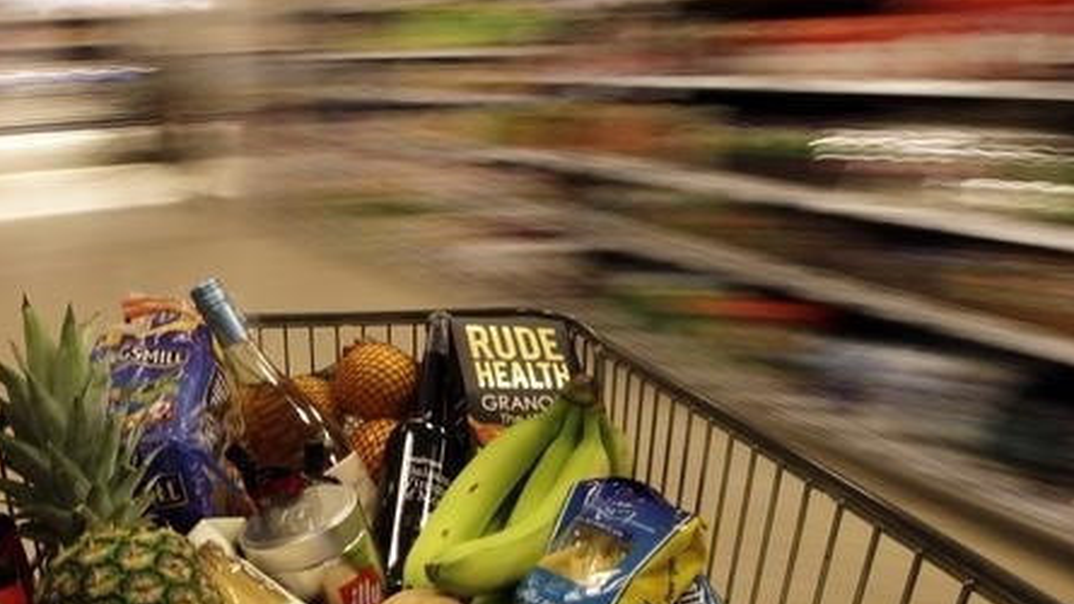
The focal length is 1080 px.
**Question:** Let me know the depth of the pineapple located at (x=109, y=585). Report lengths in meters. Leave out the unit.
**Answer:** 0.601

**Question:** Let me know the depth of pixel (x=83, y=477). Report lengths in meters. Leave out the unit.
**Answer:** 0.701

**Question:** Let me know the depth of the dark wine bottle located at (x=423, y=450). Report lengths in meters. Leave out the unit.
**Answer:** 0.885

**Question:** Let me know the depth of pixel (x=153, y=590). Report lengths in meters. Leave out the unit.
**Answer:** 0.606

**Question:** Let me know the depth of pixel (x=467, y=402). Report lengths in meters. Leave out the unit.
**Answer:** 0.942

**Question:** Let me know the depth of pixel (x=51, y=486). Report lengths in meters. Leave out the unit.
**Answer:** 0.701

